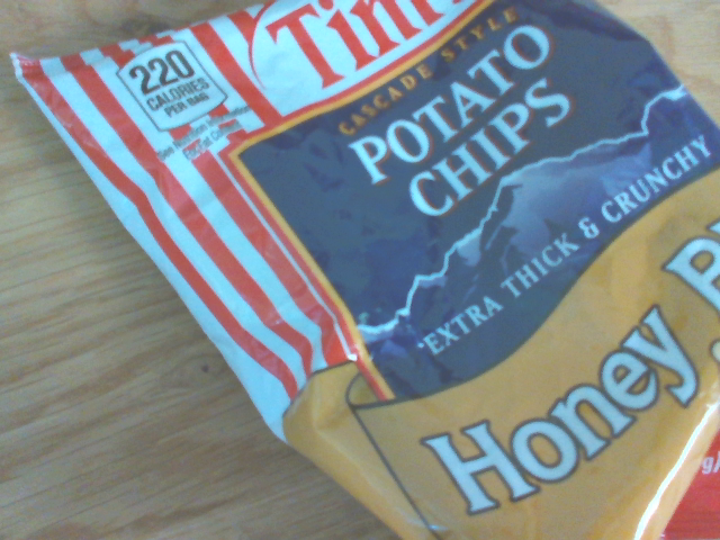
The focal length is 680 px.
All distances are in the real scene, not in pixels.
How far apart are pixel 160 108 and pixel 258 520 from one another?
0.320 ft

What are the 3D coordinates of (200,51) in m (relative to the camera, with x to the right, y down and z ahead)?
(-0.036, -0.048, 0.156)

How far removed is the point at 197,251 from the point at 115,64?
47 millimetres

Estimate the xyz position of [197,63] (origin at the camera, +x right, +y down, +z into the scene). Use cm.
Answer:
(-3.7, -4.5, 15.5)

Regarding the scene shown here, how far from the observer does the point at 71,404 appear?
0.502ft

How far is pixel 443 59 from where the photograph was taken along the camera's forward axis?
163 mm

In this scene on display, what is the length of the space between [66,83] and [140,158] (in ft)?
0.079

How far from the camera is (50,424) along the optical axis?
151 millimetres

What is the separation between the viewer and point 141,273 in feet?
0.529

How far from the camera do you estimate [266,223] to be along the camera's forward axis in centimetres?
14.6

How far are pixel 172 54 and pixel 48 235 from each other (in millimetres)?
50

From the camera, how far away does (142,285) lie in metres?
0.161

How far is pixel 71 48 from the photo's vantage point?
0.164 m

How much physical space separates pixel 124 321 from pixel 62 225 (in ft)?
0.085

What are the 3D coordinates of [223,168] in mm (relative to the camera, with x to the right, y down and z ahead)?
(-30, -21, 148)

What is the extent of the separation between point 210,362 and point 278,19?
0.082m

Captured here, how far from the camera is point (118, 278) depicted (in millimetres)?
160

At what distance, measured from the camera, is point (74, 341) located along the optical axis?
6.11 inches
